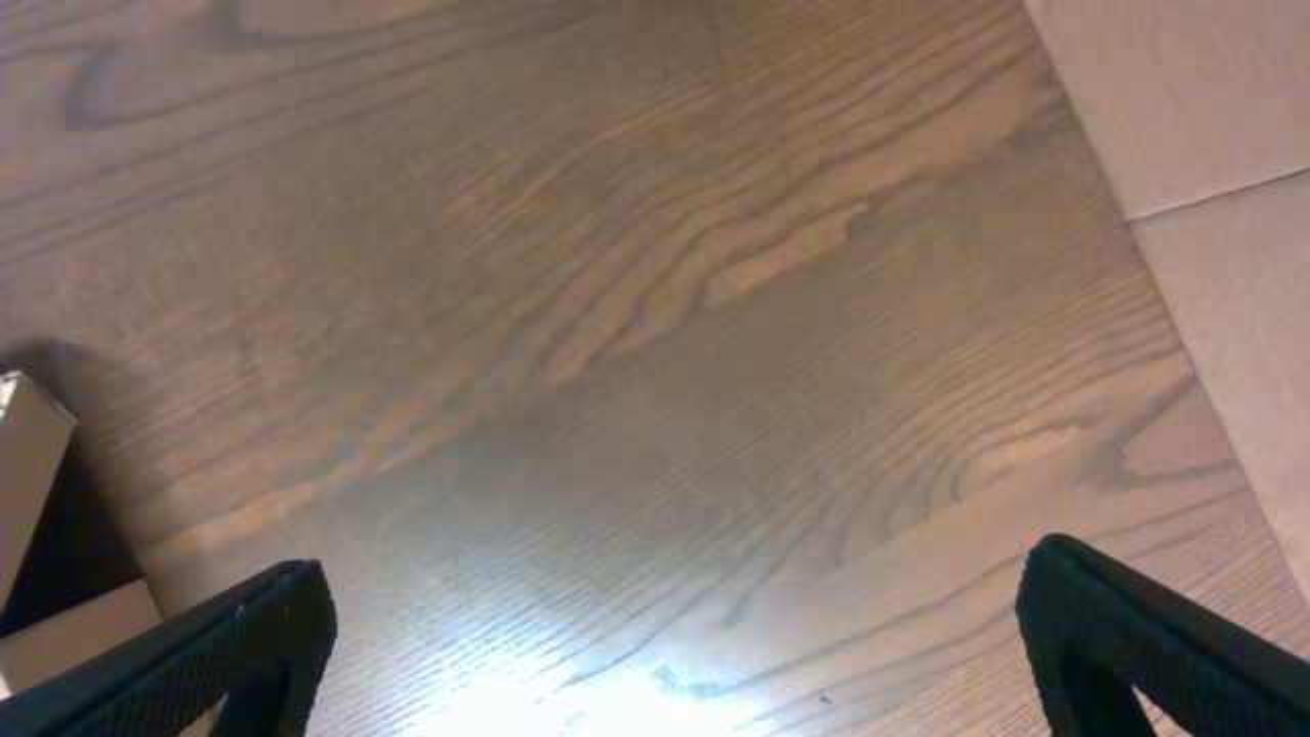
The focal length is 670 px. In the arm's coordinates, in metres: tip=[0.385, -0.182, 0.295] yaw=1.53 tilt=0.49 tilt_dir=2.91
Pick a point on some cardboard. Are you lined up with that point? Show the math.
Cardboard: at (1184, 70)
Spot straight below the gripper: (599, 452)
Gap right in the image ≈ 0.319 m
Gap up in the image ≈ 0.215 m
Image right, in the arm's axes = (cos(yaw), sin(yaw)) = (cos(1.53), sin(1.53)) = (0.041, 0.999)
Image up, in the arm's axes = (-sin(yaw), cos(yaw)) = (-0.999, 0.041)
Move = gap right * image right + gap up * image up = 0.319 * (0.041, 0.999) + 0.215 * (-0.999, 0.041) = (-0.202, 0.327) m
Goal = tip + move = (0.385, -0.182) + (-0.202, 0.327) = (0.183, 0.145) m
Length of the move = sqrt((-0.202)^2 + 0.327^2) = 0.384 m
Lined up (within 0.02 m)? 0.384 >= 0.02, so no
